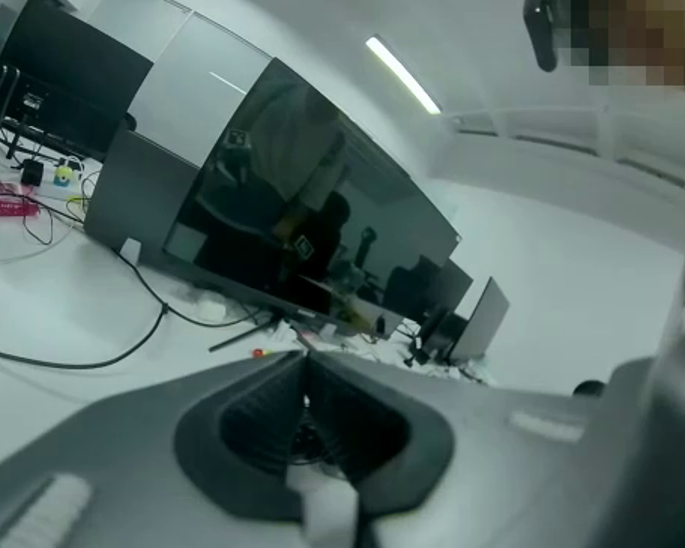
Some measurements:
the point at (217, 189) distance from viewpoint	28.8 cm
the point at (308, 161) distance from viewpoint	33.0 cm
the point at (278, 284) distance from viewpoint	42.0 cm
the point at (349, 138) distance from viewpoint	34.2 cm
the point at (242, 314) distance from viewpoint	50.3 cm
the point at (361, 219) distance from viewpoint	43.3 cm
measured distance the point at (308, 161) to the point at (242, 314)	37.7 cm
